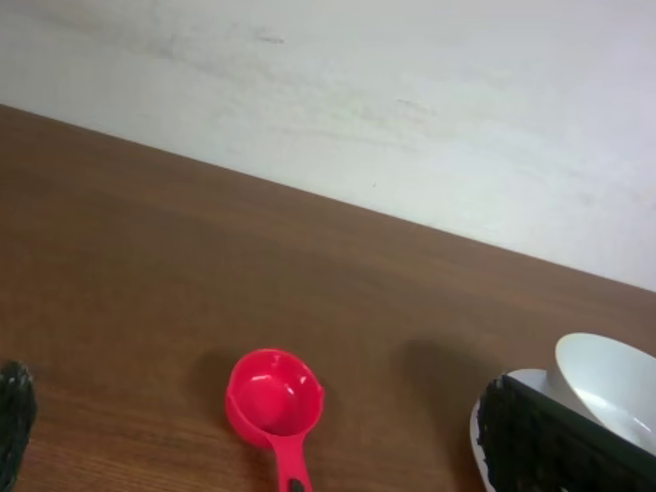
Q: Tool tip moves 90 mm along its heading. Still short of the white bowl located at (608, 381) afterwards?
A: Yes.
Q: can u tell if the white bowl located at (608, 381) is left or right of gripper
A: right
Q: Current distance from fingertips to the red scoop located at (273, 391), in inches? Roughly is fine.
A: 9
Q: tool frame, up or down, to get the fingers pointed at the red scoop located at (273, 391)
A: down
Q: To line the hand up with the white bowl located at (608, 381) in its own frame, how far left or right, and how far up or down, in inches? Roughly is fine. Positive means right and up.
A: (10, -7)
